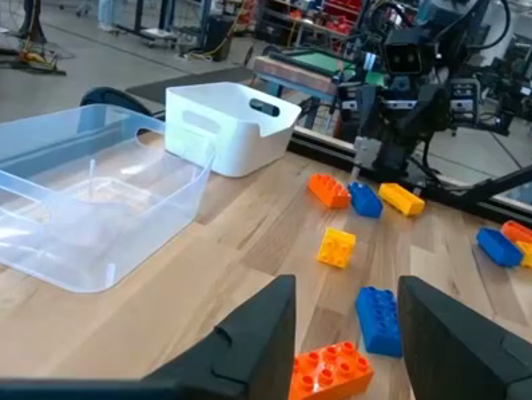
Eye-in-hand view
Q: Horizontally in the image, which side of the blue block located at (x=374, y=300) is the gripper on?
A: left
Q: Vertical direction only, in the image: which way is the orange block located at (x=333, y=372) from the orange brick located at (x=340, y=242), up or down?
A: down
Q: The orange brick located at (x=340, y=242) is staying where it is; to get the orange block located at (x=333, y=372) there, must it go farther from the camera or closer to it?
A: farther
Q: From the orange block located at (x=333, y=372), is the blue block located at (x=374, y=300) down or up in the frame?
A: up
